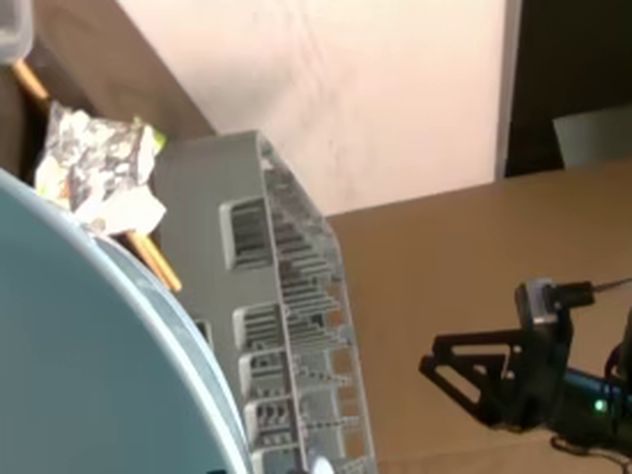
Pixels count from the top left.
From the look of it, the spot at pixel (451, 245) is 1.229m from the camera.
Straight-line distance, the spot at pixel (451, 245) to the spot at pixel (134, 222): 0.779m.
Of the spot at pixel (134, 222) and the spot at pixel (327, 17), the one farther from the camera is the spot at pixel (327, 17).
From the look of it, the spot at pixel (520, 311) is 0.684m from the camera.
Between the spot at pixel (341, 90) and the spot at pixel (210, 318), the distance is 0.374m.
The estimated depth of the spot at pixel (467, 399) from the camera is 0.679m.
Measured from the camera, the spot at pixel (210, 318) is 0.642m away.
